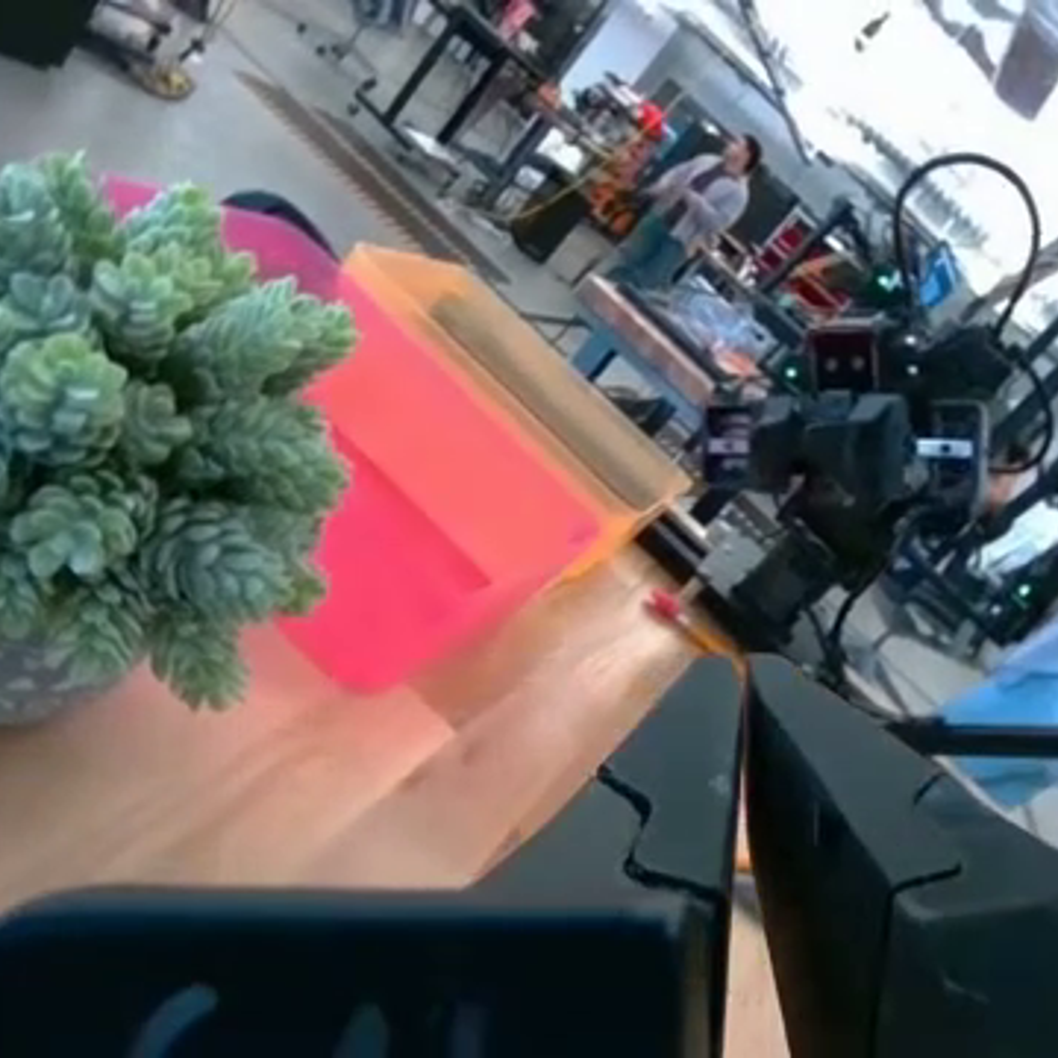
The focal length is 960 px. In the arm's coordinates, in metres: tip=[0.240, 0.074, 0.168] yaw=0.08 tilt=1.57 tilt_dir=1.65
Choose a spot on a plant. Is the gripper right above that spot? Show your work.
Plant: pixel (24, 436)
Spot straight below the gripper: below the picture
Error right in the picture ≈ -0.109 m
Error up in the picture ≈ 0.080 m
Picture right, in the arm's axes = (cos(yaw), sin(yaw)) = (cos(0.08), sin(0.08)) = (0.997, 0.080)
Picture up, in the arm's axes = (-sin(yaw), cos(yaw)) = (-0.080, 0.997)
Move = error right × picture right + error up × picture up = -0.109 × (0.997, 0.080) + 0.080 × (-0.080, 0.997) = (-0.115, 0.071) m
New position = tip + move = (0.240, 0.074) + (-0.115, 0.071) = (0.125, 0.145) m
Distance to move = √((-0.115)² + 0.071²) = 0.135 m
Lined up (within 0.02 m)? 0.135 ≥ 0.02, so no
